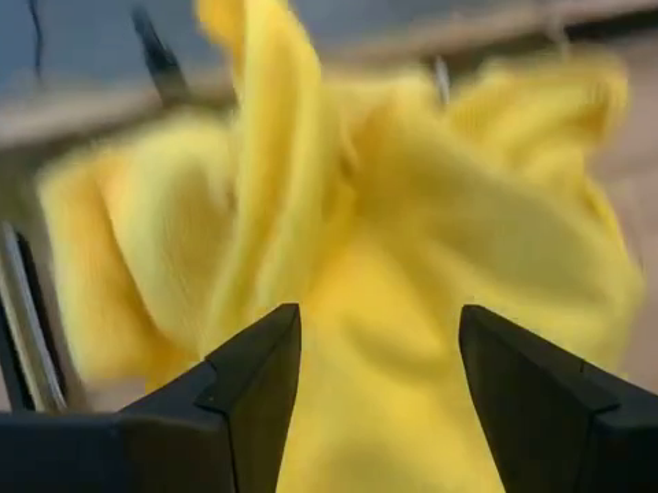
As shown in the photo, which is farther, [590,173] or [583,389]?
[590,173]

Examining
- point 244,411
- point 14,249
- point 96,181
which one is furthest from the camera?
point 14,249

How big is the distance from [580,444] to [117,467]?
0.058 metres

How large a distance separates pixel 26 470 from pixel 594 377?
0.072 meters

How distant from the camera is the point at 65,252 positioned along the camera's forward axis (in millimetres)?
197

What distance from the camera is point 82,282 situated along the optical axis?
19.4 centimetres

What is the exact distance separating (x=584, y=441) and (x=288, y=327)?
0.179 ft

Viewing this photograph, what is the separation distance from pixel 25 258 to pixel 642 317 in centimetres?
40.7

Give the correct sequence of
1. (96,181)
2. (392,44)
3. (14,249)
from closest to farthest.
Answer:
(96,181) → (14,249) → (392,44)

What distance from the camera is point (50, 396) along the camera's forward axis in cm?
25.7

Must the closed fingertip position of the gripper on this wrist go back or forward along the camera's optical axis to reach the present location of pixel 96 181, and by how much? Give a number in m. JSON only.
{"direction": "forward", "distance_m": 0.093}

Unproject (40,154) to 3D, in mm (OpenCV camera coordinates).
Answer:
(-171, -55, 268)

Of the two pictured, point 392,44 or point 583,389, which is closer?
point 583,389

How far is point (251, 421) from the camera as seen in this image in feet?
0.213

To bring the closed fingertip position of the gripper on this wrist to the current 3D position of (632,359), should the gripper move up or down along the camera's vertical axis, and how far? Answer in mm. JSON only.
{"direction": "down", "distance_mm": 60}

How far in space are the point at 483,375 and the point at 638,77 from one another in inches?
13.66

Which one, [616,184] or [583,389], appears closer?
[583,389]

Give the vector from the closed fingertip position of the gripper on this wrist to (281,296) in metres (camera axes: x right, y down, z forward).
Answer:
(-0.034, 0.001, 0.079)

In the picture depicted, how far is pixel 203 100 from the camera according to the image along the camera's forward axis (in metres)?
0.278

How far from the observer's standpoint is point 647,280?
0.311 m

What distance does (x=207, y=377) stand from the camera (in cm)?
6.9

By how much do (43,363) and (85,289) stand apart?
0.330ft

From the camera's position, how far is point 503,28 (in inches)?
11.96

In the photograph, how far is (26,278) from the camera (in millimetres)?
263

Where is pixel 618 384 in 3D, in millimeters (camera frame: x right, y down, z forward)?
(44, 21, 65)

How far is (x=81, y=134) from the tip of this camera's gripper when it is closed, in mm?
244

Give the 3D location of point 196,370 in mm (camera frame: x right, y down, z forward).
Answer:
(-21, 19, 70)
